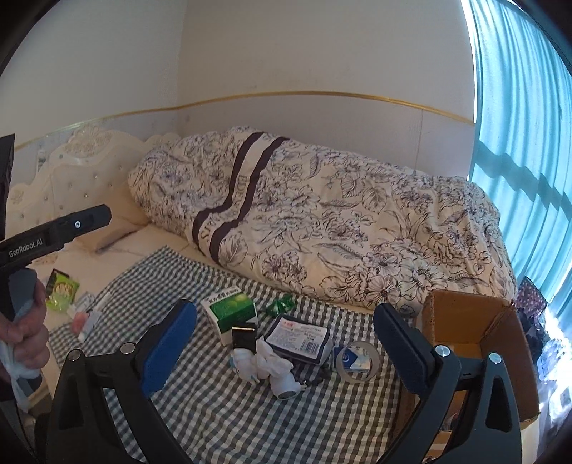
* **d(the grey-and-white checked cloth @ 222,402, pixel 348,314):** 34 cm.
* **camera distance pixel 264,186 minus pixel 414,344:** 73 cm.
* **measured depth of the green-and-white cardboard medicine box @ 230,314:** 39 cm.
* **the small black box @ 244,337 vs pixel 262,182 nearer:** The small black box @ 244,337.
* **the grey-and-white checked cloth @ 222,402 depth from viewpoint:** 30 cm.
